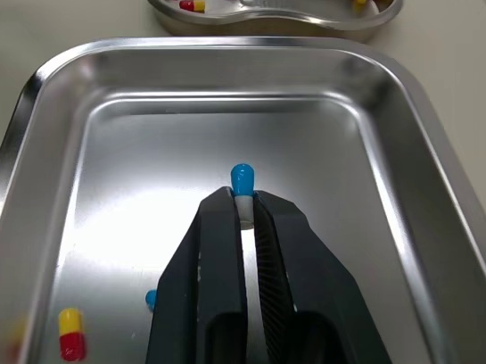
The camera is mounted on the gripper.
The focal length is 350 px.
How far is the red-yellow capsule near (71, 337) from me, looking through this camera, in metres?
It's roughly 0.135 metres from the lens.

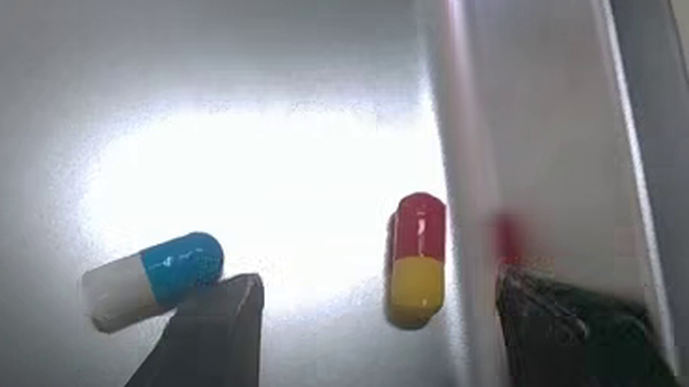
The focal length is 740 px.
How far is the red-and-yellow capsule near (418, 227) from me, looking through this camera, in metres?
It's roughly 0.112 metres from the lens.

